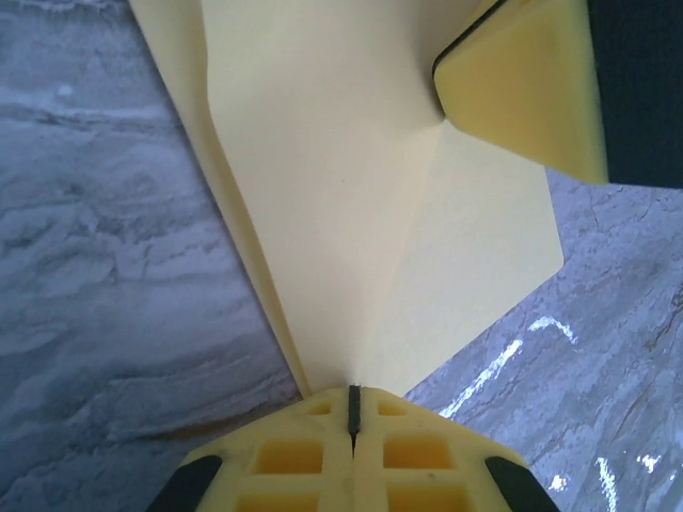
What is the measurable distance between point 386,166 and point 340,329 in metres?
0.04

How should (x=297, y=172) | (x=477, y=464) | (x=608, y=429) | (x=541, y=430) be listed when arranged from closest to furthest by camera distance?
(x=477, y=464)
(x=297, y=172)
(x=541, y=430)
(x=608, y=429)

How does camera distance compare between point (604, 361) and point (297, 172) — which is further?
point (604, 361)

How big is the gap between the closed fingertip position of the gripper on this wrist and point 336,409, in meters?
0.02

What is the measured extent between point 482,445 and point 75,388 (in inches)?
2.61

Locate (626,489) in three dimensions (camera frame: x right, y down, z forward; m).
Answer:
(0.118, 0.098, 0.175)

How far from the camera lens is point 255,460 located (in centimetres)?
6.4

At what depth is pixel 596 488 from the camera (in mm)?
161

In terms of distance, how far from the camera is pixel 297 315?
87 mm

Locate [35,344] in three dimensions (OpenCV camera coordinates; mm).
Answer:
(-48, 14, 64)

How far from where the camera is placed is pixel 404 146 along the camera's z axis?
0.10 m

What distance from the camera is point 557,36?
6.4cm

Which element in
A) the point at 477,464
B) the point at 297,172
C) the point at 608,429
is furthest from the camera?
the point at 608,429

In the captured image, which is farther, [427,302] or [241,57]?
[427,302]

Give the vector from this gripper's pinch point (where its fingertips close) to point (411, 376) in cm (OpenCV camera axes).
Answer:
(1.5, -0.5, 1.2)

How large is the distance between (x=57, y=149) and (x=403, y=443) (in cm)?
7.2

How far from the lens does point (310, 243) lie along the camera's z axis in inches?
3.43

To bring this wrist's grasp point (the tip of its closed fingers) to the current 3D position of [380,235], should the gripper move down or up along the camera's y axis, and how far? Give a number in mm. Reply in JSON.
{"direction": "up", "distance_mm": 40}

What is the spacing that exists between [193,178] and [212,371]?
0.04m

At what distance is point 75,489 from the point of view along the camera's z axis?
2.71 inches

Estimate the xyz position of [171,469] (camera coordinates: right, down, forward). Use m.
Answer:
(-0.033, 0.040, 0.077)

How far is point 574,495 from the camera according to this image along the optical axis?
6.04 inches

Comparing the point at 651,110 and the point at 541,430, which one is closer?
the point at 651,110

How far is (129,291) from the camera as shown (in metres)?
0.07

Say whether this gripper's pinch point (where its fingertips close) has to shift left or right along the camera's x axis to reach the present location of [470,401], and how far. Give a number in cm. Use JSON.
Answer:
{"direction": "right", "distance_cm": 3.4}

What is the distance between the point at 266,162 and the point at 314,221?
15mm

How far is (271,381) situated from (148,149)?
0.05m
